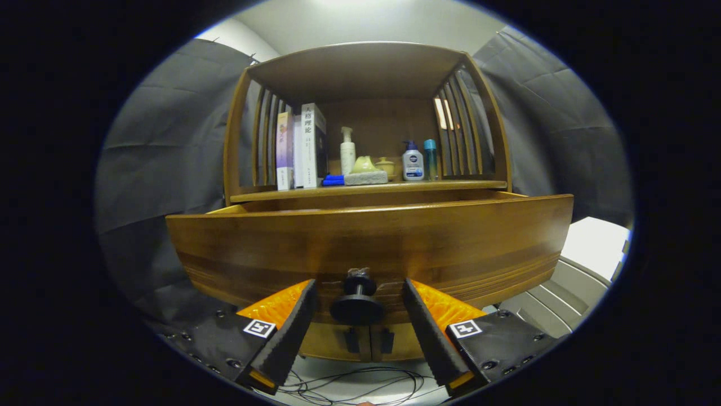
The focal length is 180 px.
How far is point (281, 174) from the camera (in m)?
0.413
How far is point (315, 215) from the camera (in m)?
0.130
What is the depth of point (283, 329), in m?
0.068
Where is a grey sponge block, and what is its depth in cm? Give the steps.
Pixel: (366, 178)
Edge pixels: (344, 180), (387, 176)
Size in pixels = √((387 − 344)² + (180 − 176)²) = 43 px
True size ≈ 7.0 cm
Depth = focal length × true size / size in pixels = 180 × 7.0 / 43 = 29.3 cm
